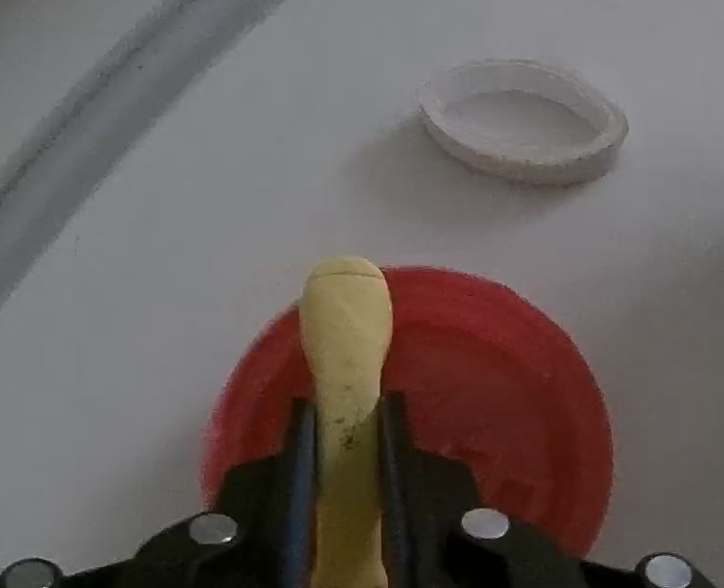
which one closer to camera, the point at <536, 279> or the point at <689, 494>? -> The point at <689, 494>.
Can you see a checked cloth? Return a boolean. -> False
